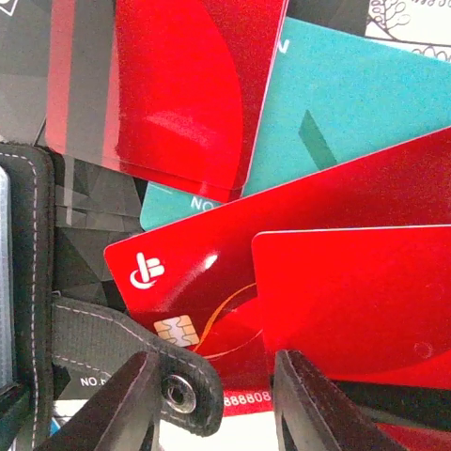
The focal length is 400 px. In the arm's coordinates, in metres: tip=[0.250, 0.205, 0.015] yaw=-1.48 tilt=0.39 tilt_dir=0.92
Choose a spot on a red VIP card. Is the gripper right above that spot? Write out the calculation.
Red VIP card: at (446, 317)
Going straight down, the gripper lands at: (229, 362)
Offset right in the picture ≈ 0.046 m
Offset up in the picture ≈ 0.018 m
Picture right, in the arm's axes = (cos(yaw), sin(yaw)) = (cos(-1.48), sin(-1.48)) = (0.091, -0.996)
Picture up, in the arm's axes = (-sin(yaw), cos(yaw)) = (0.996, 0.091)
Move = offset right * picture right + offset up * picture up = 0.046 * (0.091, -0.996) + 0.018 * (0.996, 0.091) = (0.022, -0.044) m
Goal = tip + move = (0.250, 0.205) + (0.022, -0.044) = (0.272, 0.161) m
Length of the move = sqrt(0.022^2 + (-0.044)^2) = 0.049 m
Lined up (within 0.02 m)? 0.049 >= 0.02, so no
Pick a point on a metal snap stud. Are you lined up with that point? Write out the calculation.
Metal snap stud: at (178, 390)
Going straight down, the gripper lands at: (229, 362)
Offset right in the picture ≈ -0.013 m
Offset up in the picture ≈ -0.008 m
Picture right, in the arm's axes = (cos(yaw), sin(yaw)) = (cos(-1.48), sin(-1.48)) = (0.091, -0.996)
Picture up, in the arm's axes = (-sin(yaw), cos(yaw)) = (0.996, 0.091)
Move = offset right * picture right + offset up * picture up = -0.013 * (0.091, -0.996) + (-0.008) * (0.996, 0.091) = (-0.009, 0.012) m
Goal = tip + move = (0.250, 0.205) + (-0.009, 0.012) = (0.241, 0.217) m
Length of the move = sqrt((-0.009)^2 + 0.012^2) = 0.015 m
Lined up (within 0.02 m)? 0.015 < 0.02, so yes
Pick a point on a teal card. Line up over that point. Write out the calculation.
Teal card: at (361, 94)
Going straight down, the gripper lands at: (229, 362)
Offset right in the picture ≈ 0.028 m
Offset up in the picture ≈ 0.062 m
Picture right, in the arm's axes = (cos(yaw), sin(yaw)) = (cos(-1.48), sin(-1.48)) = (0.091, -0.996)
Picture up, in the arm's axes = (-sin(yaw), cos(yaw)) = (0.996, 0.091)
Move = offset right * picture right + offset up * picture up = 0.028 * (0.091, -0.996) + 0.062 * (0.996, 0.091) = (0.064, -0.022) m
Goal = tip + move = (0.250, 0.205) + (0.064, -0.022) = (0.314, 0.183) m
Length of the move = sqrt(0.064^2 + (-0.022)^2) = 0.068 m
Already lined up (within 0.02 m)? 0.068 >= 0.02, so no
